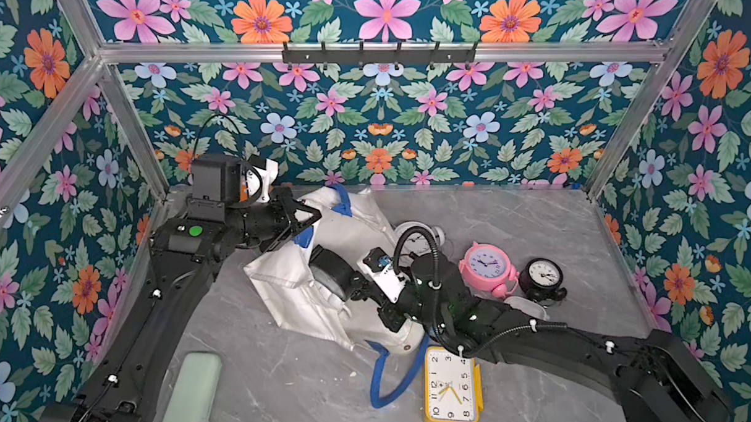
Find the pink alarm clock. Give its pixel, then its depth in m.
(484, 266), 1.045 m
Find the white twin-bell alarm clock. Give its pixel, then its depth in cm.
(410, 236), 66.5 cm
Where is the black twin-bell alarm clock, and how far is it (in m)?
(538, 280), 1.007 m
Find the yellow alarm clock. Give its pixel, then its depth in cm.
(454, 389), 86.3 cm
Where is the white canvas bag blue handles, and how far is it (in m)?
(349, 218), 0.749 m
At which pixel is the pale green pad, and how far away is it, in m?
(190, 404), 0.847 m
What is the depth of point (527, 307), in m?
0.972
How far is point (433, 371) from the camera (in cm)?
88.3
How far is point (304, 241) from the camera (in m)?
0.723
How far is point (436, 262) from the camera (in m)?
0.614
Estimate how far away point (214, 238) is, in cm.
54.0
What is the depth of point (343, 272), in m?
0.815
